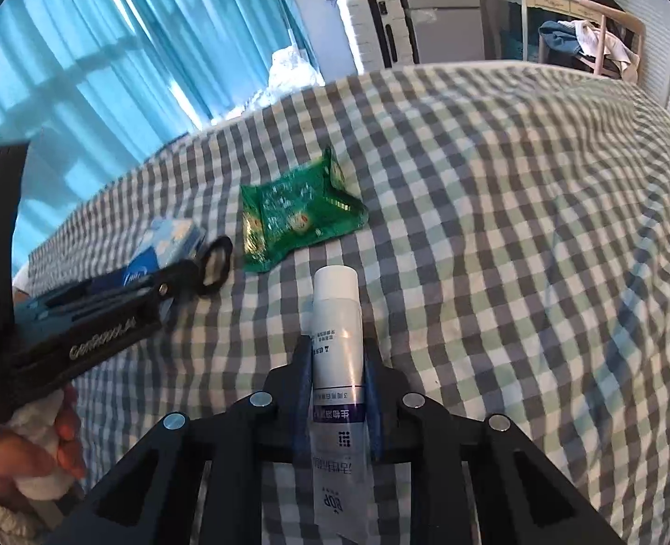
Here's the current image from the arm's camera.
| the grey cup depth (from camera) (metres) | Not in frame. |
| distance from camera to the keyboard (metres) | Not in this picture. |
